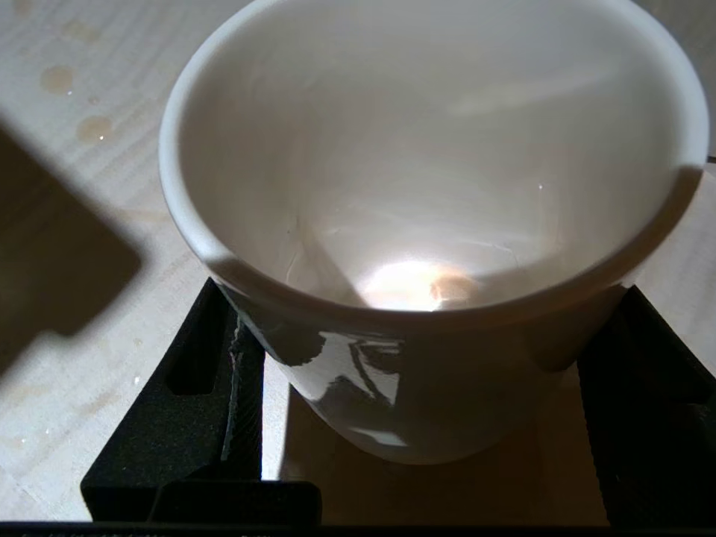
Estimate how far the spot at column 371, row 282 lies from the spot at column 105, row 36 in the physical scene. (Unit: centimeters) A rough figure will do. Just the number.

16

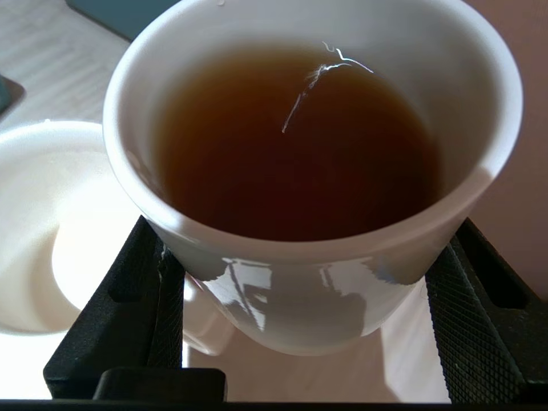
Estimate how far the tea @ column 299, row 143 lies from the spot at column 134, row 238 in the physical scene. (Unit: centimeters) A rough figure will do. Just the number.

5

